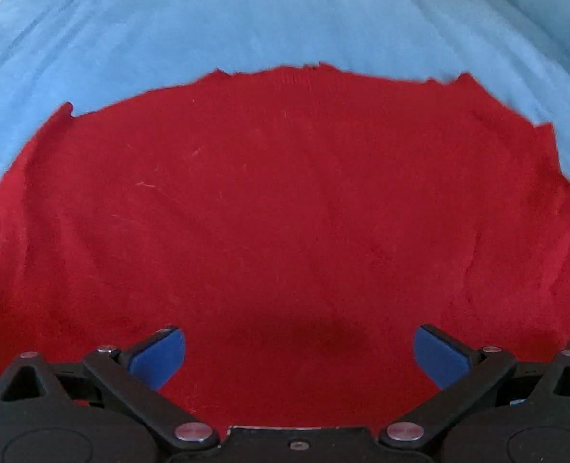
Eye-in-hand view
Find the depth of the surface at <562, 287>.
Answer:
around 173 mm
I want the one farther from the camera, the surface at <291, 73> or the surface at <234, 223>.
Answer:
the surface at <291, 73>
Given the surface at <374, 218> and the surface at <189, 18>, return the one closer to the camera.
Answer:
the surface at <374, 218>
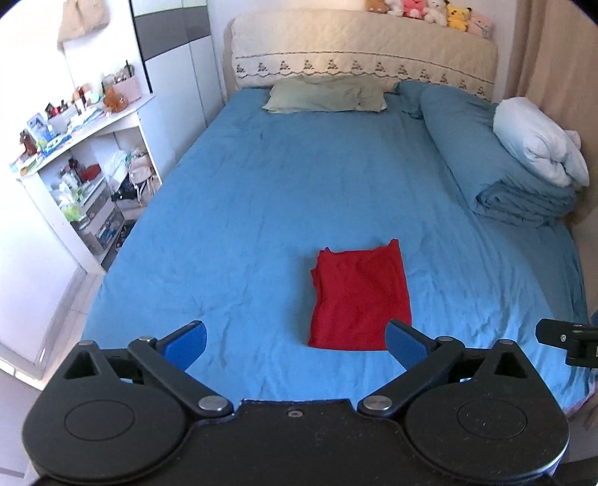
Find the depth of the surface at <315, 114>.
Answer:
around 1284 mm
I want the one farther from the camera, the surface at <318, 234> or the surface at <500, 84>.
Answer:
the surface at <500, 84>
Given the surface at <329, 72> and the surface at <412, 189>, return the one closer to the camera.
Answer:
the surface at <412, 189>
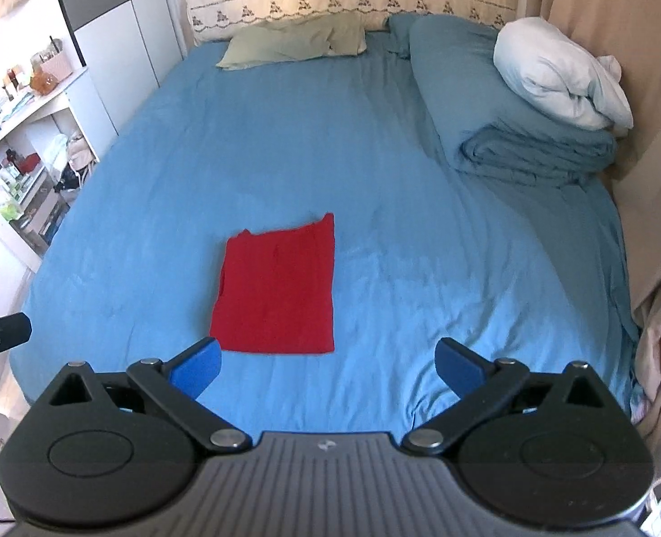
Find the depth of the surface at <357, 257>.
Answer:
around 709 mm
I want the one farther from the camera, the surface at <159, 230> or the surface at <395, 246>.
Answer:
the surface at <159, 230>
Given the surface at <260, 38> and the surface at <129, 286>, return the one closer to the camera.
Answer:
the surface at <129, 286>
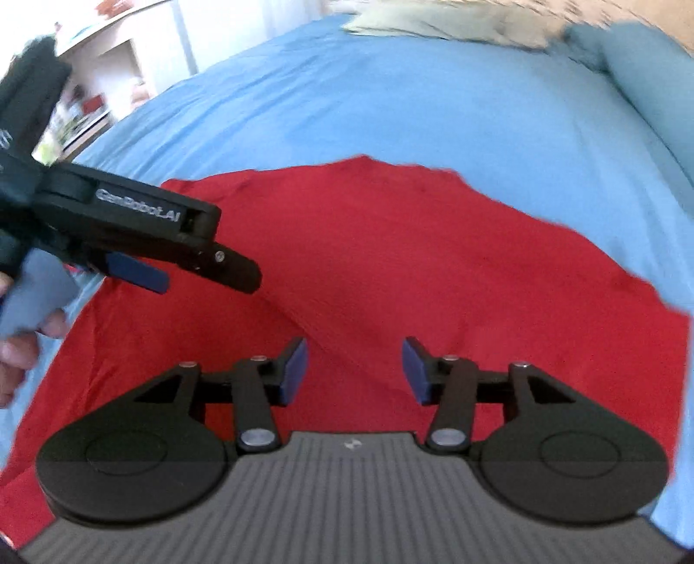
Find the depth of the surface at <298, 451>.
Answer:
around 56 mm
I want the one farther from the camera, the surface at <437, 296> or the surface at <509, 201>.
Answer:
the surface at <509, 201>
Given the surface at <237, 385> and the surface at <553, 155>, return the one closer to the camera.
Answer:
the surface at <237, 385>
